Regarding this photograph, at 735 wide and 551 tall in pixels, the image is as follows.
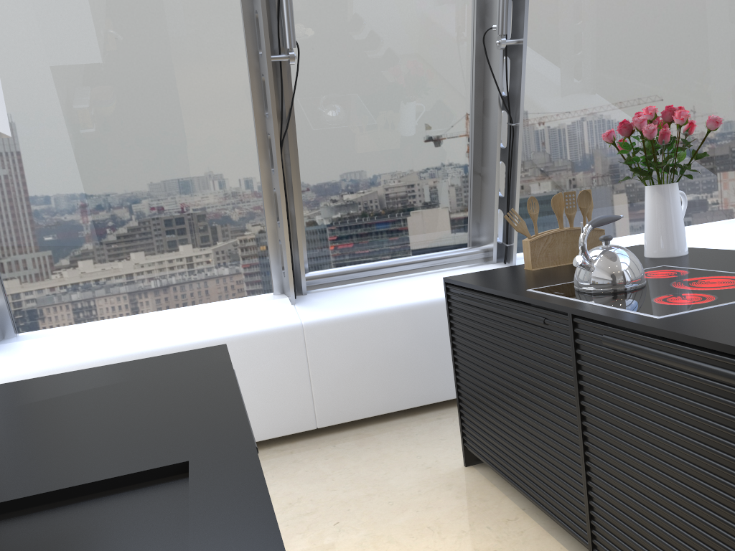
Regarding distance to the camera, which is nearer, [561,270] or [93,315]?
[561,270]

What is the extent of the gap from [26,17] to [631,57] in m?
3.34

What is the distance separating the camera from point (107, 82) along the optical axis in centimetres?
312

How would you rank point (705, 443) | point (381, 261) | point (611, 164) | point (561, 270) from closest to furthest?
point (705, 443) < point (561, 270) < point (381, 261) < point (611, 164)

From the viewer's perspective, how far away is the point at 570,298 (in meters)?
1.93

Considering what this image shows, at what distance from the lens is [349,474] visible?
290 centimetres

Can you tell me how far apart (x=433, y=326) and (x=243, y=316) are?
1032mm

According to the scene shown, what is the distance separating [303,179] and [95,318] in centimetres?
139

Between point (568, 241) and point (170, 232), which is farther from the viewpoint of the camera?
point (170, 232)

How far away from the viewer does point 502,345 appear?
2.31 metres

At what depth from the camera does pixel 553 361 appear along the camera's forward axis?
1.96m

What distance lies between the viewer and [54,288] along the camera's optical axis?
340 cm

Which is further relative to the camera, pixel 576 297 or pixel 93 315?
pixel 93 315

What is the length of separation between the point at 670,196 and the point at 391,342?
1.58 metres

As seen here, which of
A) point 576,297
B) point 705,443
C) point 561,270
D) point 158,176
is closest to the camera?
point 705,443

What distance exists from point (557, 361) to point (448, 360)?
1628 mm

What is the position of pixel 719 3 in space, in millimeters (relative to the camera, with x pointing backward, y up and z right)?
(-3943, 1688, 2181)

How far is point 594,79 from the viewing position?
3.89 meters

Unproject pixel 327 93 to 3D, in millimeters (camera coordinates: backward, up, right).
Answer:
(-3449, 986, -216)

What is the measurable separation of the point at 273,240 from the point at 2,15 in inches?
65.7

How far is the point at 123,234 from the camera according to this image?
11.2 ft

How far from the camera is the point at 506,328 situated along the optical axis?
2237 mm

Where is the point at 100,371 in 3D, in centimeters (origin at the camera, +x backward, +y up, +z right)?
(-176, -27, -74)
